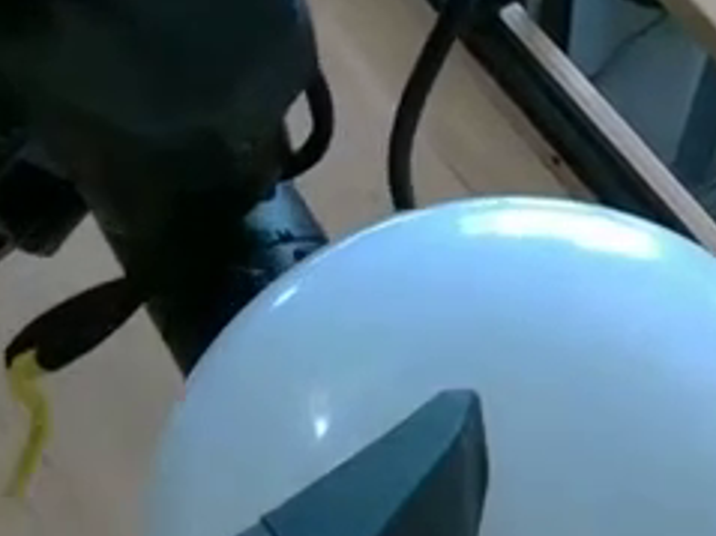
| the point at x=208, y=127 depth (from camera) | 0.224 m |
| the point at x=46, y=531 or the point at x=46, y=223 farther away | The point at x=46, y=531 |
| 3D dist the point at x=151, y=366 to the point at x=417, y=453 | 0.394 m |
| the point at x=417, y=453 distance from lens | 0.090 m |
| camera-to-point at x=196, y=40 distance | 0.226 m |
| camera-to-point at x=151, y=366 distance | 0.471 m |
